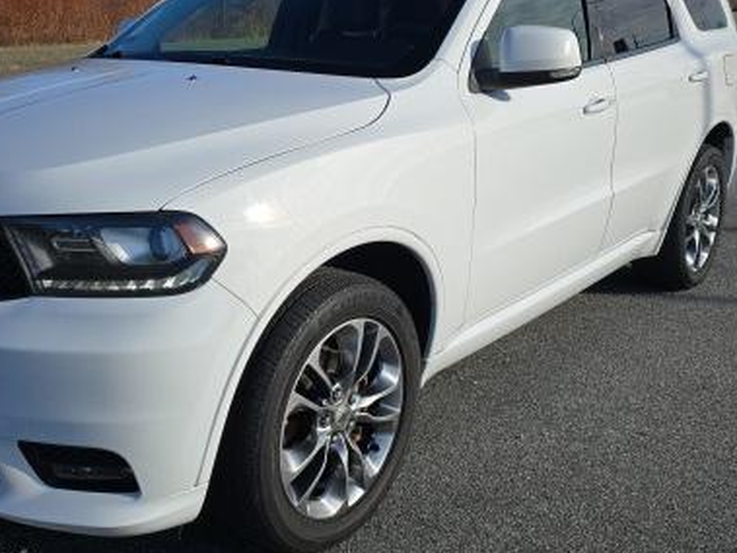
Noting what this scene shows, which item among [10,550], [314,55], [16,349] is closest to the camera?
[16,349]

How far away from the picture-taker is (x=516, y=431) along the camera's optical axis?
375 centimetres

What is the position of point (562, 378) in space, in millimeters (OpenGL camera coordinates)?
(799, -420, -4263)

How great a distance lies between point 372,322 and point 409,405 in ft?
1.21

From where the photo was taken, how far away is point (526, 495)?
331 cm

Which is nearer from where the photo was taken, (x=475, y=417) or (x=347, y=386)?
(x=347, y=386)

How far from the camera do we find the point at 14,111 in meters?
2.87

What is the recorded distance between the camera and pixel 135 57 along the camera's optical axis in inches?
155

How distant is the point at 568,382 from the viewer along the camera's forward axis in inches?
167

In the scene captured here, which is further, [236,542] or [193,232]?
[236,542]

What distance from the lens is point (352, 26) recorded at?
3.67m

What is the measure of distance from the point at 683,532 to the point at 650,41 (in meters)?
2.42

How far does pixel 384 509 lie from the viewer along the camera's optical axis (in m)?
3.19

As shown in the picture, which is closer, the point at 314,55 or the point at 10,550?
the point at 10,550

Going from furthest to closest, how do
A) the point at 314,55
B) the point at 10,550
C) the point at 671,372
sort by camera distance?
the point at 671,372, the point at 314,55, the point at 10,550

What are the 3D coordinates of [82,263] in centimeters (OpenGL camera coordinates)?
(-67, 3, -233)

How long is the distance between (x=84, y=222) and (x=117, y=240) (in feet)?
0.28

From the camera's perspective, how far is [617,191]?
4304mm

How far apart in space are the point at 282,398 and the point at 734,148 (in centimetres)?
394

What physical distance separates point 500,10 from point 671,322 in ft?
6.75

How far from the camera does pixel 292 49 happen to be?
3616 mm

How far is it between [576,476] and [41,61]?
19725 millimetres

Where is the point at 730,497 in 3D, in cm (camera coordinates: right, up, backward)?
(115, -70, -334)
